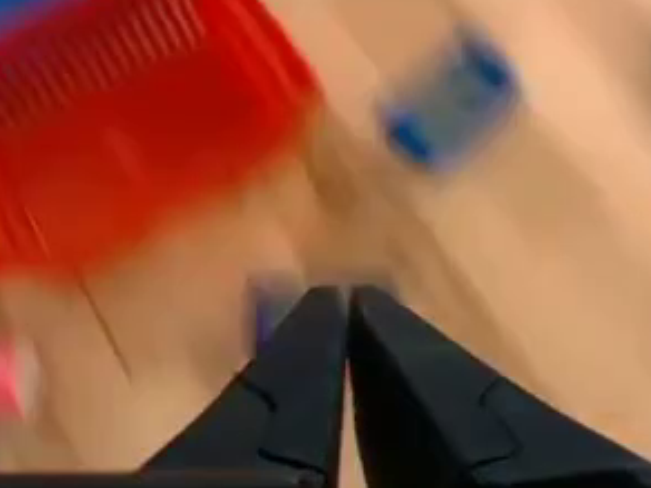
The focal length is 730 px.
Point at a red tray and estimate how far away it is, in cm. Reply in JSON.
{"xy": [103, 108], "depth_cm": 35.5}
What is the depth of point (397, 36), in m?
0.36
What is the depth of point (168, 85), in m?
0.36
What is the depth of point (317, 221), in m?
0.33
